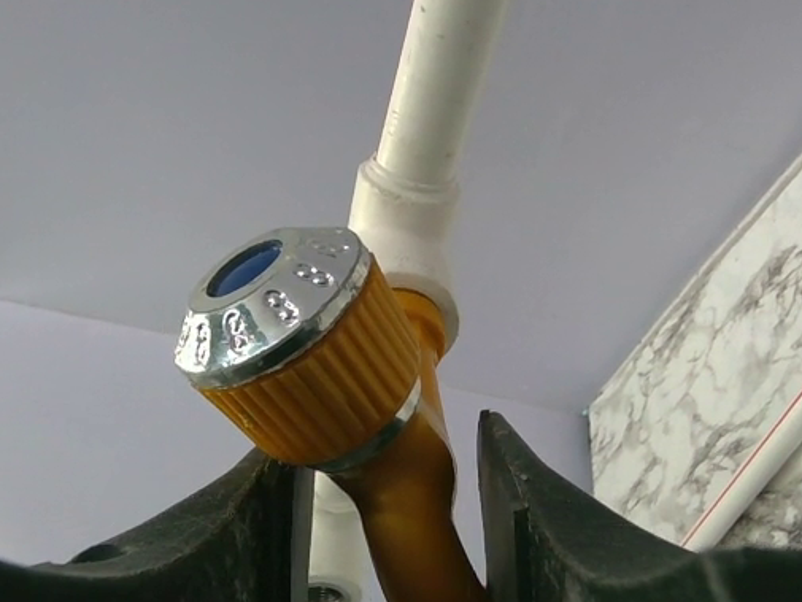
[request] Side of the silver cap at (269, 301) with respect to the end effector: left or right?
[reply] Left
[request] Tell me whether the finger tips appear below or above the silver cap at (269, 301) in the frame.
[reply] Below
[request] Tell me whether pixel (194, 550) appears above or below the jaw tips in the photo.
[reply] Below
